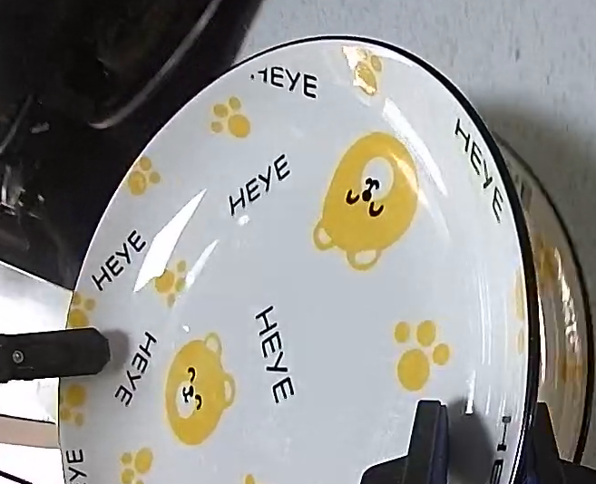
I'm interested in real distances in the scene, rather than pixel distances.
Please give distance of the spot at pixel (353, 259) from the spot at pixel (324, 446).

2 inches

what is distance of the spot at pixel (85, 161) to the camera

17 inches

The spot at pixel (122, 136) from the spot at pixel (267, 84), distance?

9 inches

